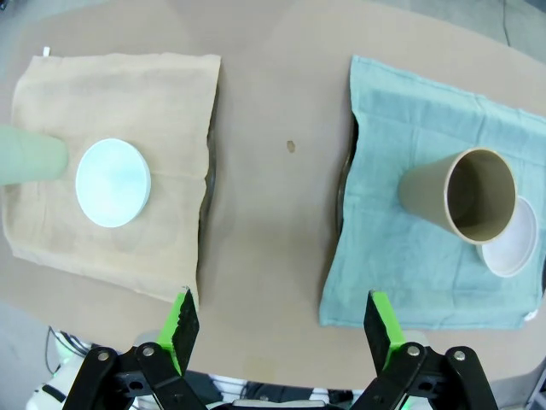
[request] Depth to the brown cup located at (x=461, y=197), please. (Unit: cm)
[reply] About 33.4 cm.
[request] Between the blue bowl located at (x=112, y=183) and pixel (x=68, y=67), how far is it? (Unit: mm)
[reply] About 209 mm.
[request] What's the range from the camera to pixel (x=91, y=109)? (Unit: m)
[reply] About 0.374 m.
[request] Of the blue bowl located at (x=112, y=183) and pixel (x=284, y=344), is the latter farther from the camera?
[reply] Yes.
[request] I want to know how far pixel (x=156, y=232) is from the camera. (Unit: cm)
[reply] About 38.5 cm.
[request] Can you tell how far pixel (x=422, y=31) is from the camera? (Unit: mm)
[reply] About 347 mm.
